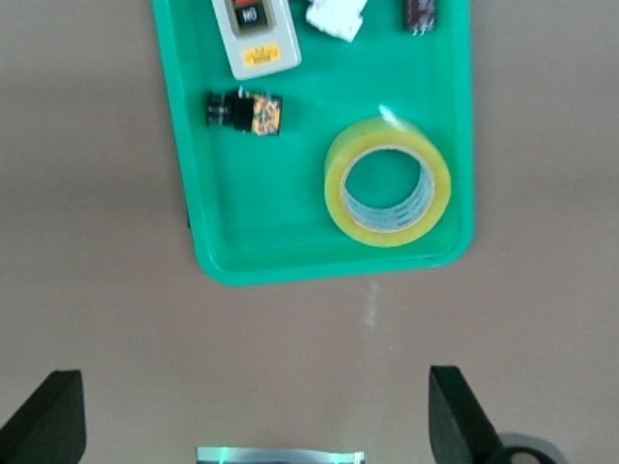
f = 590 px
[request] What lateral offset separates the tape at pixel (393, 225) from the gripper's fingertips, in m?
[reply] Right by 0.099 m
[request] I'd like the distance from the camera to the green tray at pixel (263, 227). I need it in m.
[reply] 0.580 m
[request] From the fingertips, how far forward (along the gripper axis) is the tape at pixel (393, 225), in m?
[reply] 0.372 m
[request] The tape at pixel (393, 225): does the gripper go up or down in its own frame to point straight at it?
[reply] Down
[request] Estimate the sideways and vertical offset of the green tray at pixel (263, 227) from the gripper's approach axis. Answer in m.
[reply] Left by 0.023 m, then down by 0.043 m
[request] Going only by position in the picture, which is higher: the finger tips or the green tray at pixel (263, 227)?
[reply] The green tray at pixel (263, 227)
